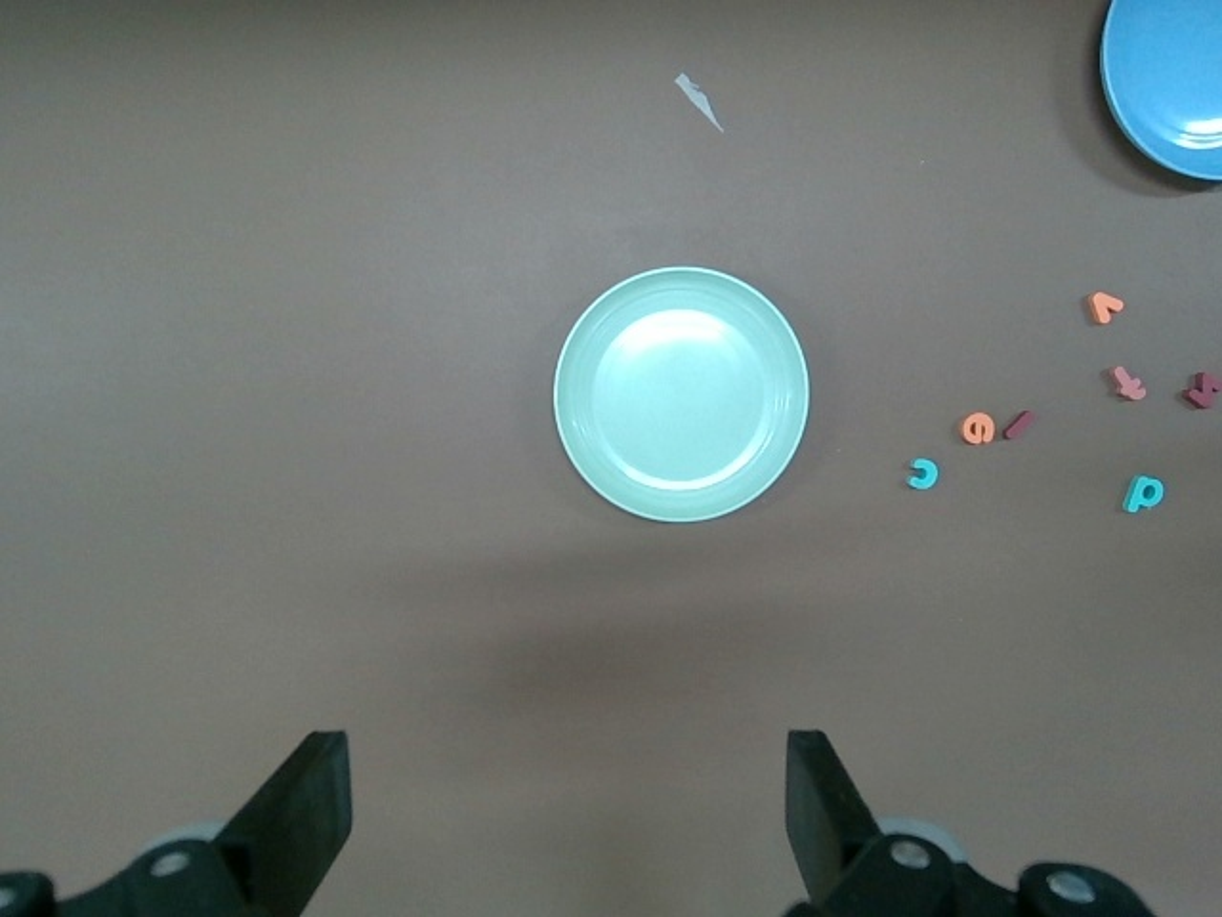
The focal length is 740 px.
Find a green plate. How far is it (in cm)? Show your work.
Position in the image: (680, 373)
Edge pixels: (554, 394), (808, 394)
Apparent size = 808 - 554 = 254 px
Actual size ~ 19.7 cm
Depth = focal length * actual size / apparent size = 740 * 19.7 / 254 = 57.4 cm
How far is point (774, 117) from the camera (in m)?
0.57
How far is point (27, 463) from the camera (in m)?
0.60
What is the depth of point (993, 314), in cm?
59.2
